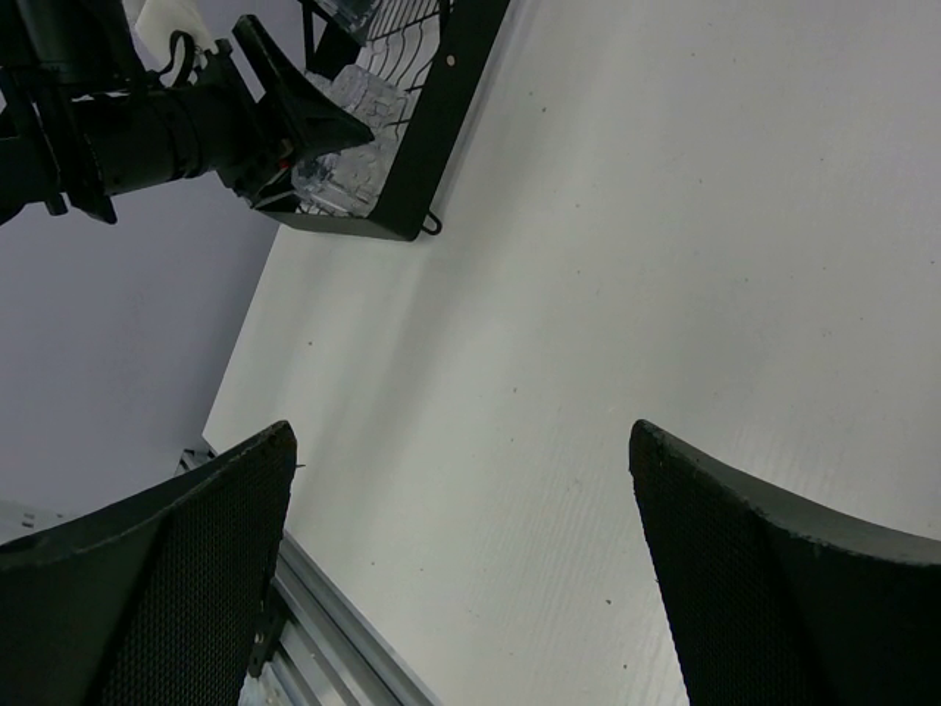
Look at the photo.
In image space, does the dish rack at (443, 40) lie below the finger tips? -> No.
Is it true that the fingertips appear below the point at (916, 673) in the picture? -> No.
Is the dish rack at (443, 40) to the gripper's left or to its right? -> Left.
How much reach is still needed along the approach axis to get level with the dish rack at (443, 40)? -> 434 mm.
